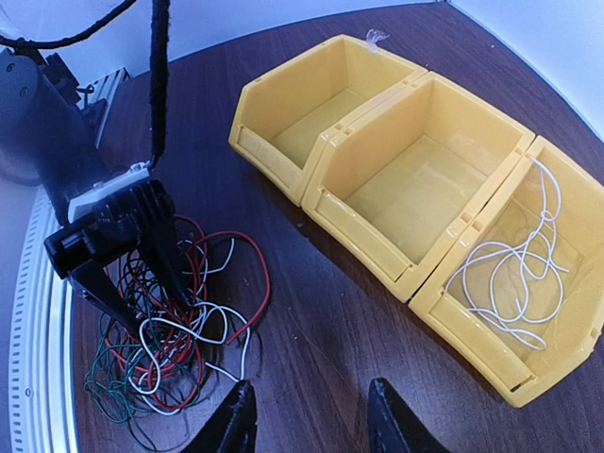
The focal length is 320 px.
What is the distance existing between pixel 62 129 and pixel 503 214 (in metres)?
0.377

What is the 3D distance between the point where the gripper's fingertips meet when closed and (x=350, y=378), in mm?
151

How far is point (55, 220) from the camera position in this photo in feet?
1.171

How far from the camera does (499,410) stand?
0.191 metres

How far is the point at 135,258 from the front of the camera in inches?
11.70

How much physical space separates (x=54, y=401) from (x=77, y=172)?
10.00 inches

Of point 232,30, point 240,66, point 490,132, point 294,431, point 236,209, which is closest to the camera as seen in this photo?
point 294,431

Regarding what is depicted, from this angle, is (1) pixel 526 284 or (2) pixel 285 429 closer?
(2) pixel 285 429

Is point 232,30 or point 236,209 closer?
point 236,209

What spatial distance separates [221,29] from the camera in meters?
0.553

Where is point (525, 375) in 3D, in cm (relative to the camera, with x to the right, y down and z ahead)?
(14.8, 10.2, 16.5)

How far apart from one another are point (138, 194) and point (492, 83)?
454 mm

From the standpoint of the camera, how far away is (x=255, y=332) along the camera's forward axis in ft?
0.833

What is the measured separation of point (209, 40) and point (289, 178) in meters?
0.481

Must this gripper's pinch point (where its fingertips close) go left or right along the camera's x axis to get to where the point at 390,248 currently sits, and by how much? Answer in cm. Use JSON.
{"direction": "right", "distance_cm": 5.9}

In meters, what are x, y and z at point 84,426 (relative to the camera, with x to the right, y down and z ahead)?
(-0.220, 0.200, 0.220)

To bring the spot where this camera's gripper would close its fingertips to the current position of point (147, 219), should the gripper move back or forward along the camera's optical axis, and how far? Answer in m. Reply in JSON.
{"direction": "forward", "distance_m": 0.055}

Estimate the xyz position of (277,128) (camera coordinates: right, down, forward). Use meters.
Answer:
(-0.033, -0.109, 0.354)

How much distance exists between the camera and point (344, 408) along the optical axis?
21.4cm

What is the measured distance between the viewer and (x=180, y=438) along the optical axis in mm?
213

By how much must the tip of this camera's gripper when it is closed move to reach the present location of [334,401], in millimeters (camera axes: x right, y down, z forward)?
(20, 80, 126)

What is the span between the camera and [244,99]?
300 millimetres

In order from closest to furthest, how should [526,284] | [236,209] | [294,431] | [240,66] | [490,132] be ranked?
[294,431]
[526,284]
[490,132]
[236,209]
[240,66]

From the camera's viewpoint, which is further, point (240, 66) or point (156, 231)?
point (240, 66)

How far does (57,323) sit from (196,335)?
0.199m

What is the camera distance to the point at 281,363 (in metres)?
0.238

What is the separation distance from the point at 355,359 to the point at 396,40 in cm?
47.0
